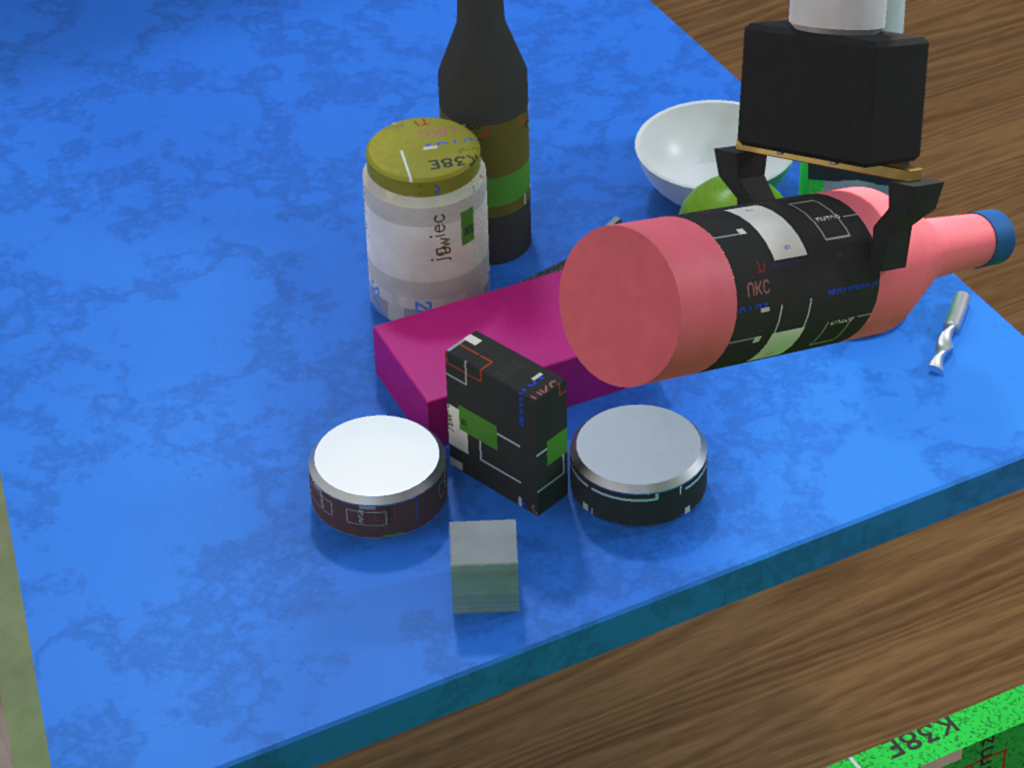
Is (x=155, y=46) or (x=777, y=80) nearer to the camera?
(x=777, y=80)

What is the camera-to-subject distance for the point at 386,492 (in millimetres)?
1784

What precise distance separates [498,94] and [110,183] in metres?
0.33

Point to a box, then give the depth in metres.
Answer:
(507, 422), 1.790 metres

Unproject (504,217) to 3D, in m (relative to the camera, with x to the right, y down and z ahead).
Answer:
(-0.005, -0.113, 2.000)

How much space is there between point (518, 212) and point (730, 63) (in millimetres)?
1720

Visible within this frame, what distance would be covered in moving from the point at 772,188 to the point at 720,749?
35.95 inches

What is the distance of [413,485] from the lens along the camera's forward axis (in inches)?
70.43

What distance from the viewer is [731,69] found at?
12.038 feet

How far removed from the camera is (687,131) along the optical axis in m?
2.11

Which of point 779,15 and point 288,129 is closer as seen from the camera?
point 288,129

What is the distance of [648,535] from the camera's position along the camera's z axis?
70.90 inches

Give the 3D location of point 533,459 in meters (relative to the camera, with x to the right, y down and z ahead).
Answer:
(0.013, 0.046, 1.790)

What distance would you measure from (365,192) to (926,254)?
54.3 centimetres

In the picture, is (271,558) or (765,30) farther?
(271,558)

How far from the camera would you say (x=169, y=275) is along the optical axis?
6.633ft

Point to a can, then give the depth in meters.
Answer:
(638, 466), 1.798 meters

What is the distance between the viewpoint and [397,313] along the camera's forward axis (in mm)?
1959

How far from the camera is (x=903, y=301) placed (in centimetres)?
146.8
